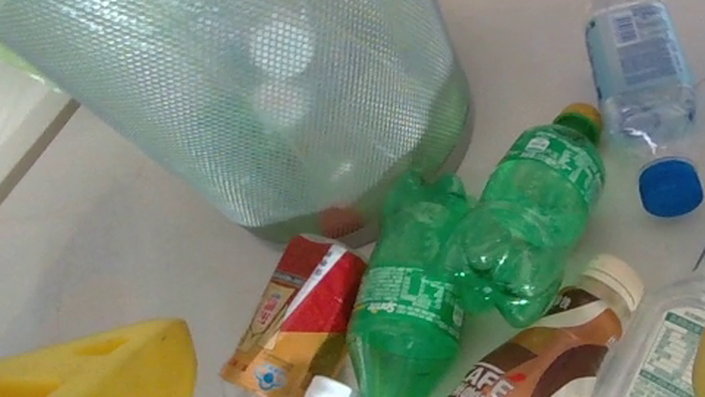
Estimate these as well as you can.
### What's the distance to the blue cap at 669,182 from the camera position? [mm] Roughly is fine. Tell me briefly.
Roughly 311 millimeters.

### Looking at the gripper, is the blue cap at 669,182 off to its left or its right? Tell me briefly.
Right!

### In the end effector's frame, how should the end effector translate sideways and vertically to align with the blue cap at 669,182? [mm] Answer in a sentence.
Move the gripper 122 millimeters to the right and 86 millimeters down.

